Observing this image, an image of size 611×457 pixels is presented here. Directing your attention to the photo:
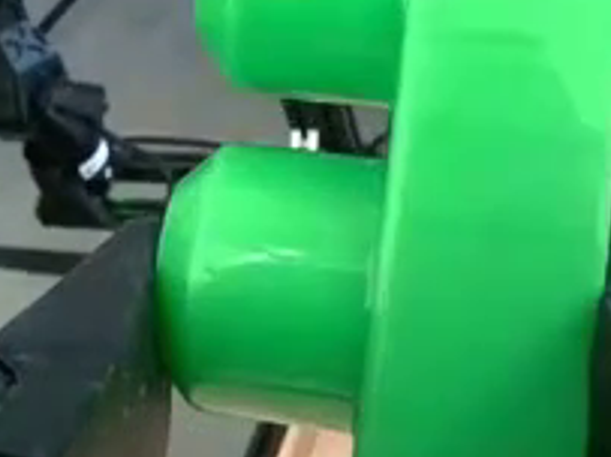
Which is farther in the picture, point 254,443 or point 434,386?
point 254,443

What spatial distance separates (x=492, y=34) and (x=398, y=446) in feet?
0.123

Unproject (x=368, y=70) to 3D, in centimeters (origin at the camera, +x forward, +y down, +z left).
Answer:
(9.4, -1.5, -0.6)

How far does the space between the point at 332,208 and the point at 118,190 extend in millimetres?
728

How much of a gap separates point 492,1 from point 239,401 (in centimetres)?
4.5

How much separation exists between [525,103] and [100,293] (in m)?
0.041

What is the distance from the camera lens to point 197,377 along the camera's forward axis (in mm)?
97

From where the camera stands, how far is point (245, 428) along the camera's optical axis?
619mm

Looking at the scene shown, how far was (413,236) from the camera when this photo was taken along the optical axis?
3.45 inches

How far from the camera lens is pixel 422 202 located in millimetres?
88

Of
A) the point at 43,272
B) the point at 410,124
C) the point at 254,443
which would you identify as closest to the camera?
the point at 410,124

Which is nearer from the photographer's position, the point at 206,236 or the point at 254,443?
the point at 206,236

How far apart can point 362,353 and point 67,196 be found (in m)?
0.725

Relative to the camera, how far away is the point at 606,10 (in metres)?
0.086

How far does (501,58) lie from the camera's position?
8.7cm

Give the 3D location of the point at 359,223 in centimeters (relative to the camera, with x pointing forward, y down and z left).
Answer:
(9.4, -0.1, -0.5)

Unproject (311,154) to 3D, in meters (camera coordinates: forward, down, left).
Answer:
(0.101, -0.008, -0.001)

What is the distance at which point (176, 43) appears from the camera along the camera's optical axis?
273.9 cm

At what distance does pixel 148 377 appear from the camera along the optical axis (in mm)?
89

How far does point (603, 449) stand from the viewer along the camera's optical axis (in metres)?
0.085

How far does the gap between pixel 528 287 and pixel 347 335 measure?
17mm

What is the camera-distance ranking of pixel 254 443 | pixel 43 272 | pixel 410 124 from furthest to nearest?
pixel 43 272, pixel 254 443, pixel 410 124
